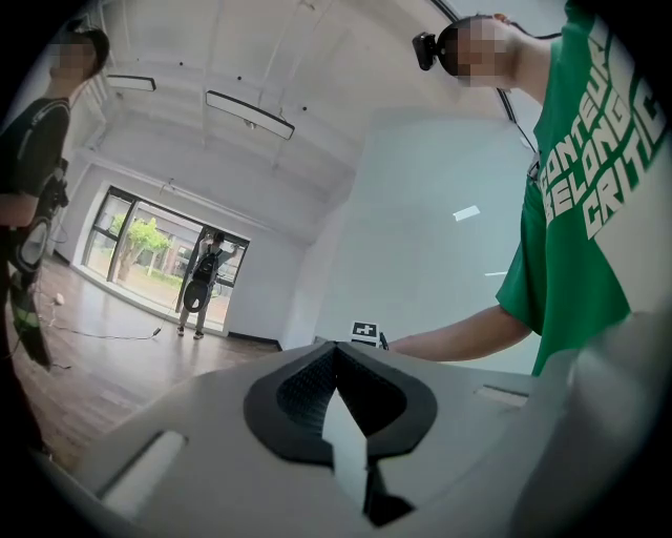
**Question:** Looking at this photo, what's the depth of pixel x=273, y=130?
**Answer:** About 1.52 metres

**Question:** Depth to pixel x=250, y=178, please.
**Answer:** About 2.55 metres

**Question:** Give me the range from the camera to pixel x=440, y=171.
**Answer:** About 1.03 metres

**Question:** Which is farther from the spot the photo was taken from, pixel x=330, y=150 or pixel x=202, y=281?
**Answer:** Pixel x=330, y=150

